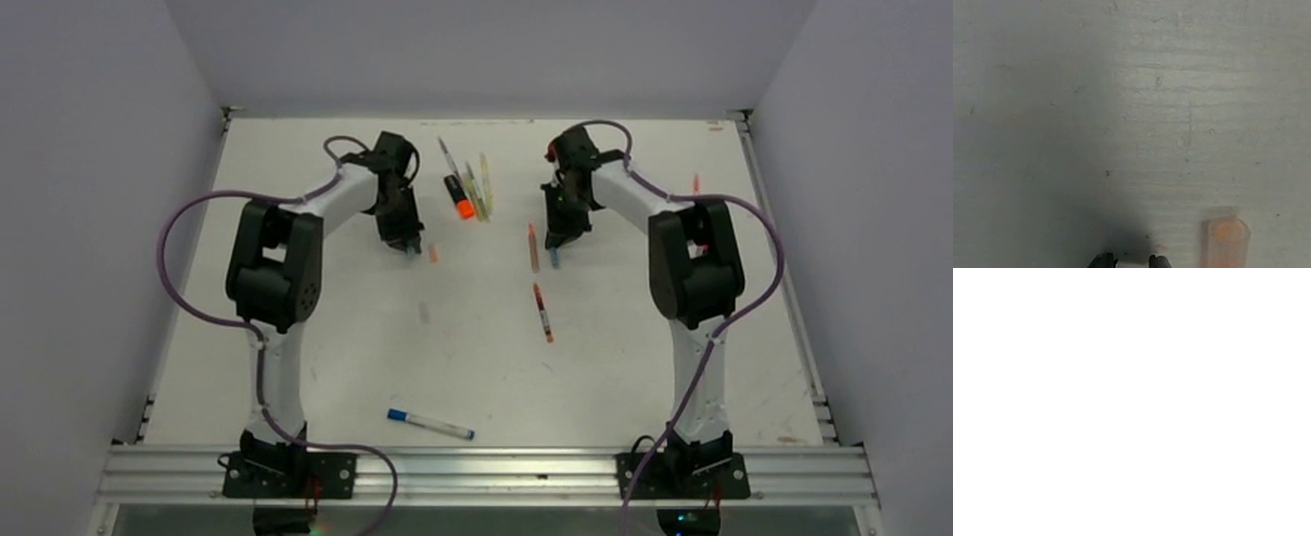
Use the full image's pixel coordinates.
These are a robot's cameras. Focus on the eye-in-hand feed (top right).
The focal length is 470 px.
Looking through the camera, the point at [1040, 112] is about 0.119 m away.
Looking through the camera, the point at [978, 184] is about 0.126 m away.
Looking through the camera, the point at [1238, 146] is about 0.135 m away.
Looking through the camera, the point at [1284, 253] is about 0.161 m away.
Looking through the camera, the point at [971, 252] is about 0.136 m away.
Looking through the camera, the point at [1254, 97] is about 0.128 m away.
